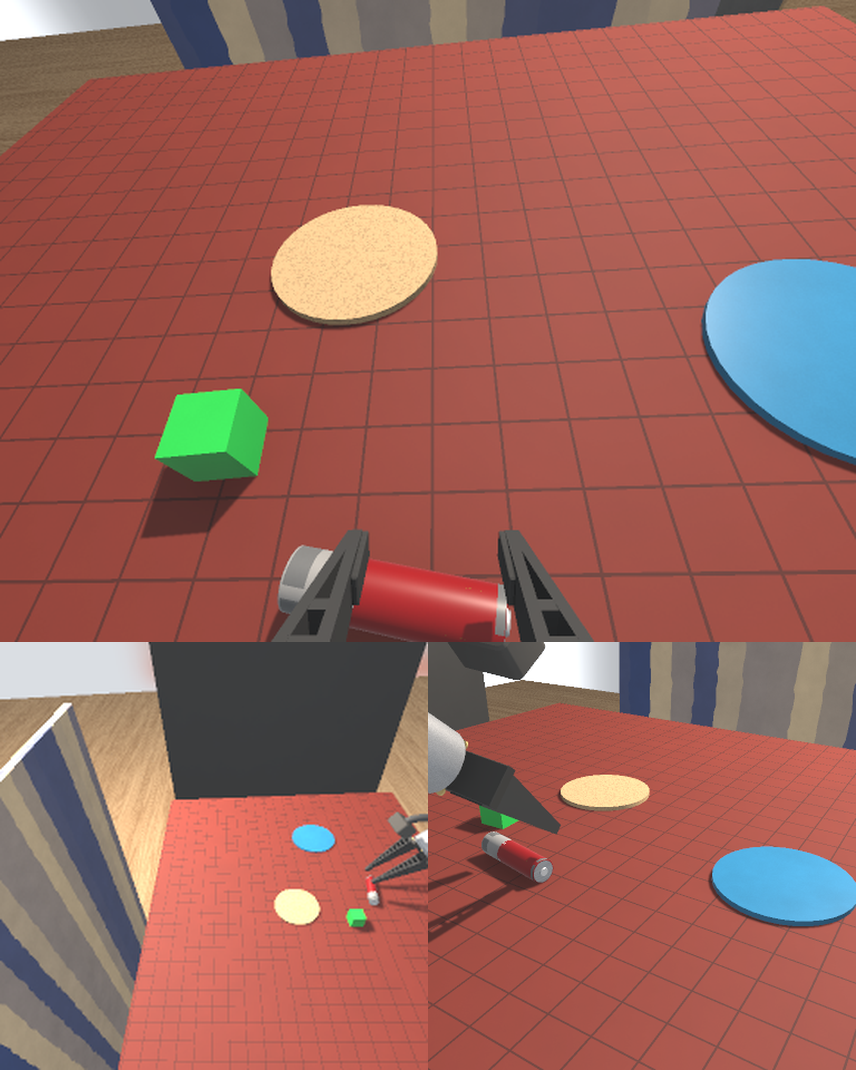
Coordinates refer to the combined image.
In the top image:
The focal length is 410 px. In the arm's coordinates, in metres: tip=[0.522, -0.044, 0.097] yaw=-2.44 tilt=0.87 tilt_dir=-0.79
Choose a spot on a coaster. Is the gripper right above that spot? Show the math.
Coaster: at (354, 263)
Spot straight below the gripper: (443, 566)
Error right in the image ≈ -0.046 m
Error up in the image ≈ 0.142 m
Image right, in the arm's axes = (cos(yaw), sin(yaw)) = (cos(-2.44), sin(-2.44)) = (-0.764, -0.645)
Image up, in the arm's axes = (-sin(yaw), cos(yaw)) = (0.645, -0.764)
Move = error right · image right + error up · image up = -0.046 · (-0.764, -0.645) + 0.142 · (0.645, -0.764) = (0.127, -0.079) m
Target = tip + move = (0.522, -0.044) + (0.127, -0.079) = (0.649, -0.123) m
Distance to move = √(0.127² + (-0.079)²) = 0.150 m
Lined up (within 0.02 m)? 0.150 ≥ 0.02, so no
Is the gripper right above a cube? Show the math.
Cube: at (214, 436)
Spot straight below the gripper: (443, 566)
Error right in the image ≈ -0.078 m
Error up in the image ≈ 0.037 m
Image right, in the arm's axes = (cos(yaw), sin(yaw)) = (cos(-2.44), sin(-2.44)) = (-0.764, -0.645)
Image up, in the arm's axes = (-sin(yaw), cos(yaw)) = (0.645, -0.764)
Move = error right · image right + error up · image up = -0.078 · (-0.764, -0.645) + 0.037 · (0.645, -0.764) = (0.083, 0.022) m
Target = tip + move = (0.522, -0.044) + (0.083, 0.022) = (0.605, -0.022) m
Distance to move = √(0.083² + 0.022²) = 0.086 m
Lined up (within 0.02 m)? 0.086 ≥ 0.02, so no
